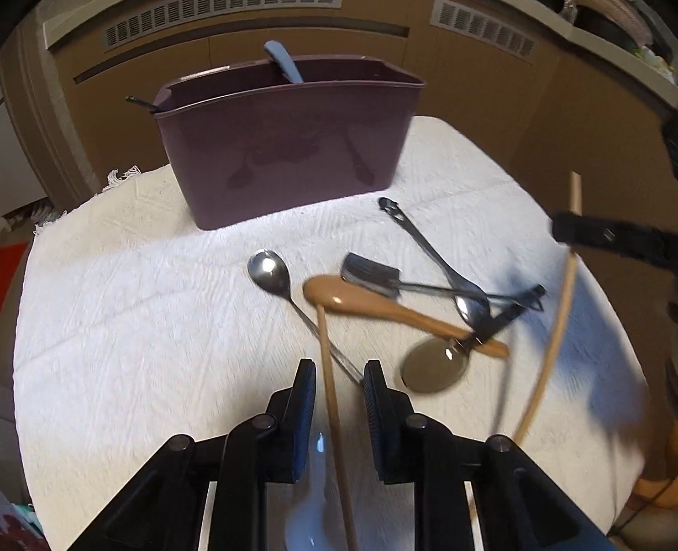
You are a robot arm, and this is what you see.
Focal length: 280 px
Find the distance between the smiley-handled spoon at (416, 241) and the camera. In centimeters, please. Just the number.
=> 21.8
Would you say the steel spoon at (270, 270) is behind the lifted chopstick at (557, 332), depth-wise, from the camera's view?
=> yes
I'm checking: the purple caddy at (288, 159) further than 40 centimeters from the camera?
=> no
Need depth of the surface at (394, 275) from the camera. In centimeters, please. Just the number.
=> 19.6
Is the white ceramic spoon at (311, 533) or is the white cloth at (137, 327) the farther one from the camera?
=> white cloth
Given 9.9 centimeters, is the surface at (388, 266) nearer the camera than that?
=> no
